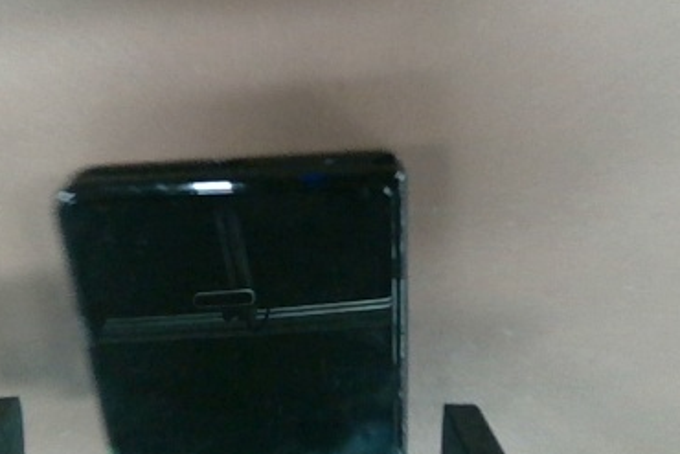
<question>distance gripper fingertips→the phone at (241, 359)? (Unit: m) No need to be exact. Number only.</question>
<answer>0.03</answer>
